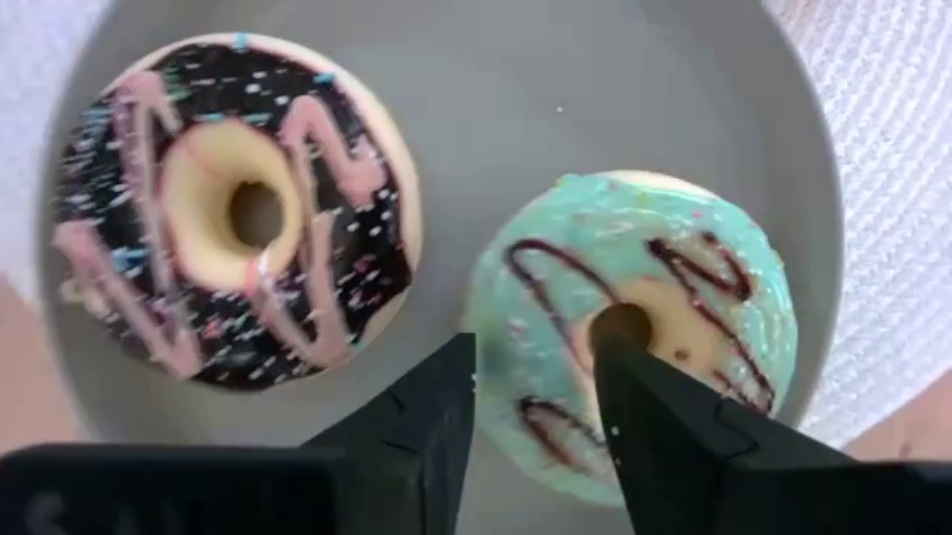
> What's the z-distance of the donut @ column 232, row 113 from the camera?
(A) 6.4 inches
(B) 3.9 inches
(B)
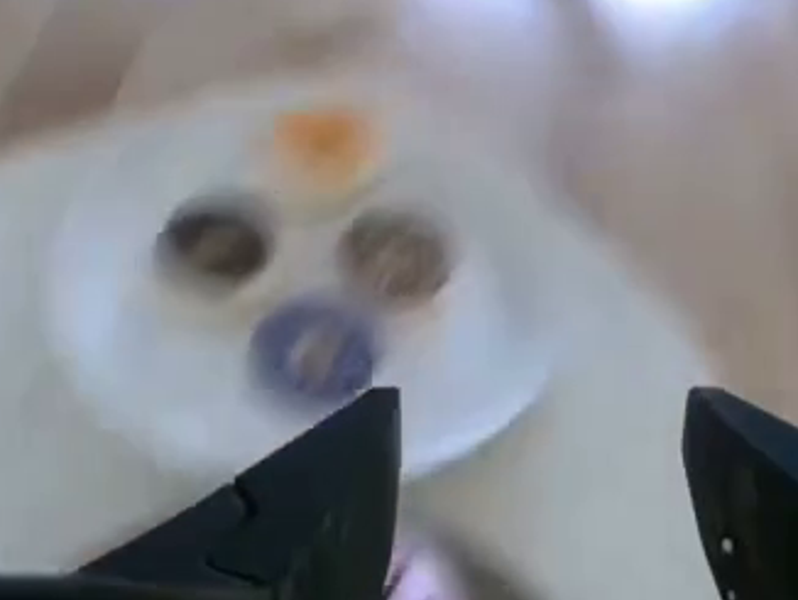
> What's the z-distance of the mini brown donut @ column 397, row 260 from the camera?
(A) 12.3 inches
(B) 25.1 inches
(A)
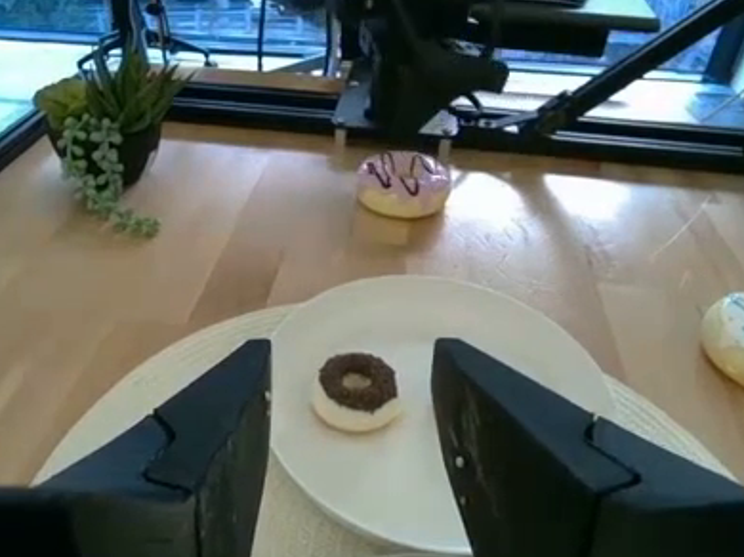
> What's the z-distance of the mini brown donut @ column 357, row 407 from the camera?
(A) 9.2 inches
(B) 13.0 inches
(B)
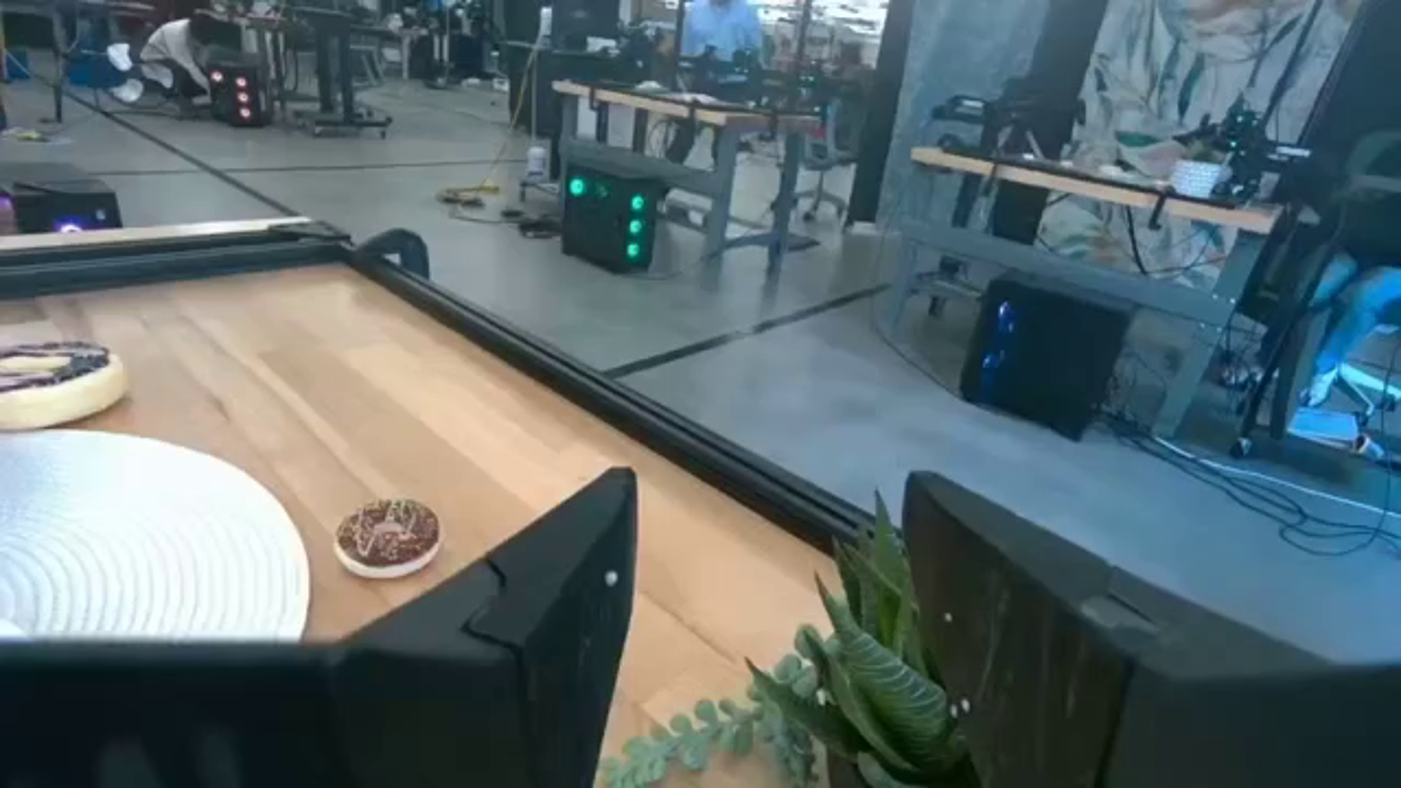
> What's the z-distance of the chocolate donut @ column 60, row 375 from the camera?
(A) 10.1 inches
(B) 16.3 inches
(B)
